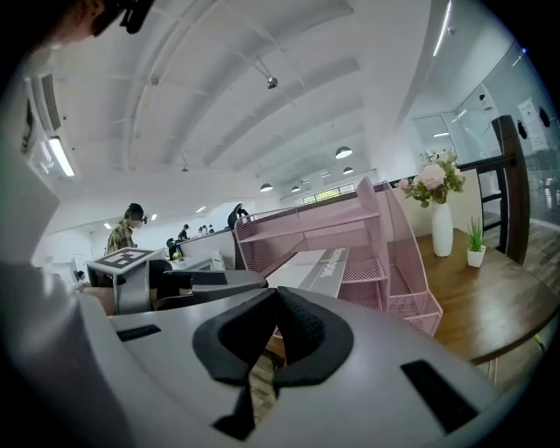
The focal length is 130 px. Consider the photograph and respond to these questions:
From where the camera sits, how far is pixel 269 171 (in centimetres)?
584.7

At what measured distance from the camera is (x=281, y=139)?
3.98 meters

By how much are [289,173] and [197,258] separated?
207.36 inches

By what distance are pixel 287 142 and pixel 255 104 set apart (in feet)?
6.08

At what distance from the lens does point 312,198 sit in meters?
5.98

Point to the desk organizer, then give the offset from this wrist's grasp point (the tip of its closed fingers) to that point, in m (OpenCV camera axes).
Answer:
(394, 236), offset (0.383, -0.003, 0.240)

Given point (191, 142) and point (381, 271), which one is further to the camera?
point (191, 142)

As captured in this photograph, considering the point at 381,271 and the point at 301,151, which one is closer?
the point at 381,271

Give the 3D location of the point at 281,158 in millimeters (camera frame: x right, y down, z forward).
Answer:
(127, -2546, 5065)

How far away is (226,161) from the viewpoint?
4.49 m

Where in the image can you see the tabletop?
(491, 306)

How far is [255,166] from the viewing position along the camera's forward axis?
5.32 m

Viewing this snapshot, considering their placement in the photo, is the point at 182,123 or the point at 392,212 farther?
the point at 182,123

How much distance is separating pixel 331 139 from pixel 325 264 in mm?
5357

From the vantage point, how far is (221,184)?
5.21 meters

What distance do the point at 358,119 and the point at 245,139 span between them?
3.66 meters

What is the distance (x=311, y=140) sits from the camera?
13.698 feet

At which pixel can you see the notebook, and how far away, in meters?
[311,267], 0.223 meters

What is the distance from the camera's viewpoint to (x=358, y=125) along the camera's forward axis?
11.385ft

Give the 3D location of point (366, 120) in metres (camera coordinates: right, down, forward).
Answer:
(2.811, -3.235, 3.138)
